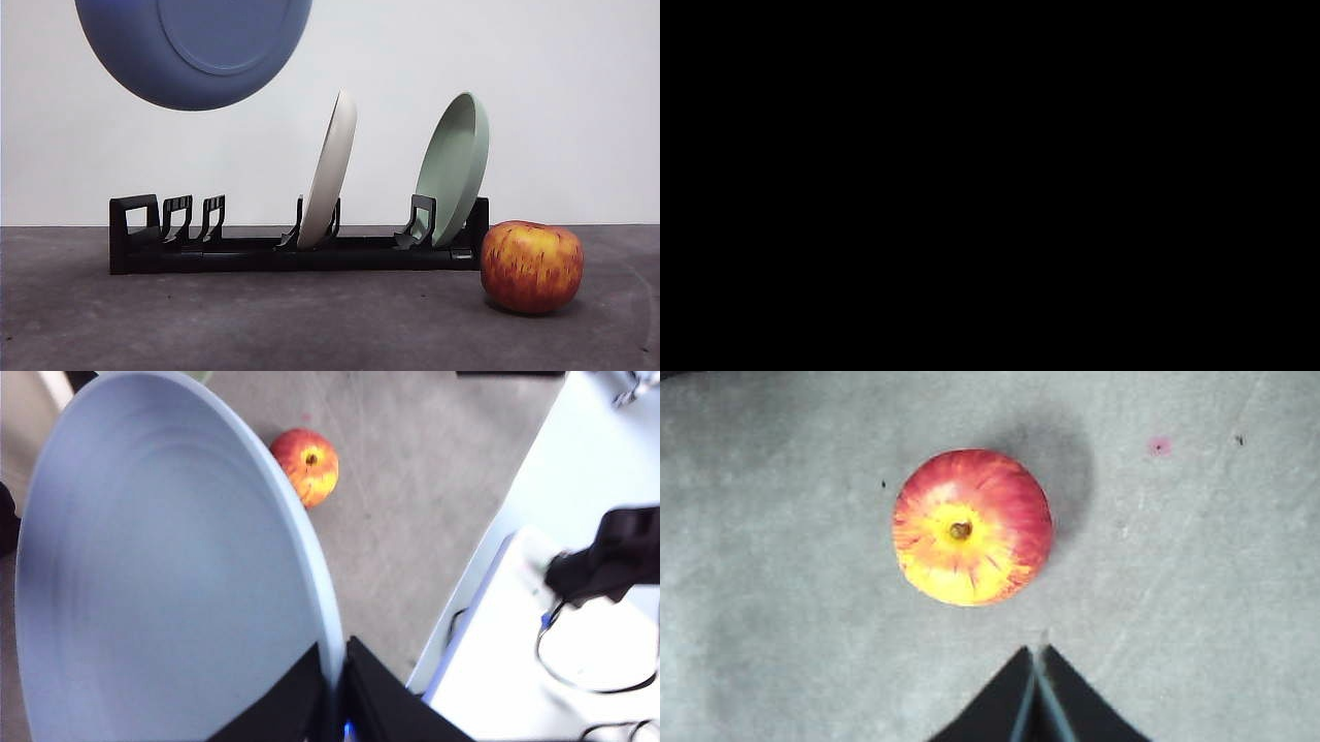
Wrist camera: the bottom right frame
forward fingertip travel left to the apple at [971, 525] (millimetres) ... 144
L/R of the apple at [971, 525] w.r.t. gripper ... left
